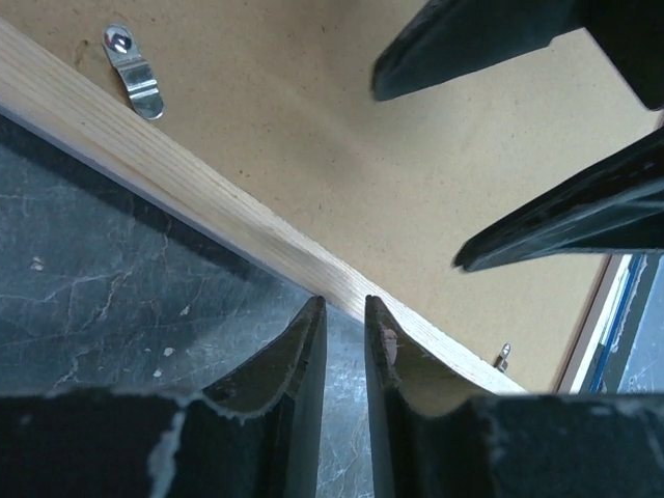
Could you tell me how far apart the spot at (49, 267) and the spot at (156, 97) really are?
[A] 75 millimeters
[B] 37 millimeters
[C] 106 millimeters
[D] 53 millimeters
D
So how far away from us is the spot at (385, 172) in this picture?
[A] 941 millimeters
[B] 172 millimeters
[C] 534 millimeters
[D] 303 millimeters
B
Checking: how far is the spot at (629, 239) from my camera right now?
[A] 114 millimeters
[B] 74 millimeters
A
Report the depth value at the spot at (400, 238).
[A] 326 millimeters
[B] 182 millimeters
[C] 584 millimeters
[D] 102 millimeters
B
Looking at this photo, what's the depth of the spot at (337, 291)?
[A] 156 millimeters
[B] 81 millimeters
A
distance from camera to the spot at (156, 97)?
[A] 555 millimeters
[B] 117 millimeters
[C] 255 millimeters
B
